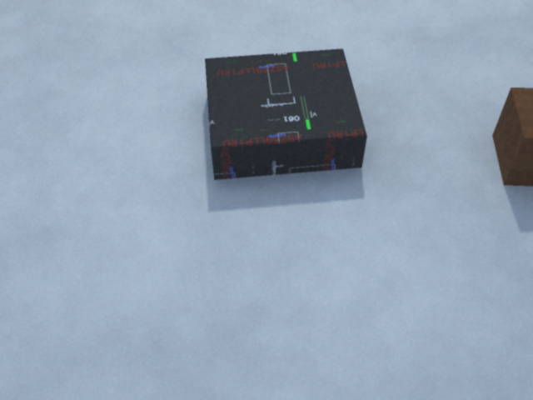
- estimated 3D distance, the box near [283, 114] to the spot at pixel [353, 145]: 4.3 cm
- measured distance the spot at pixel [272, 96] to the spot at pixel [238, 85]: 2.2 cm
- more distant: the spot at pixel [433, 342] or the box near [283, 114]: the box near [283, 114]
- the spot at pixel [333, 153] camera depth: 35.6 cm
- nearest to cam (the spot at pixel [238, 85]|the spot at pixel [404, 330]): the spot at pixel [404, 330]
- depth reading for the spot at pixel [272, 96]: 36.7 cm
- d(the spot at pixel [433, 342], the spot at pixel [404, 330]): 1.4 cm
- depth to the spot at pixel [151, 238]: 34.0 cm
